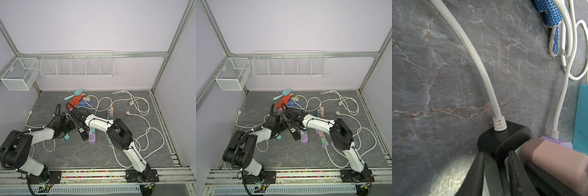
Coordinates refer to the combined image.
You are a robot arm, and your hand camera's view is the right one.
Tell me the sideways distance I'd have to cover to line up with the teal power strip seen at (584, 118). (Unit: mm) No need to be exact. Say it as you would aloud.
Right two hundred twelve millimetres
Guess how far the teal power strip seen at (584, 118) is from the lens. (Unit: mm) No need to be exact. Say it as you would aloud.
Two hundred fifty-four millimetres
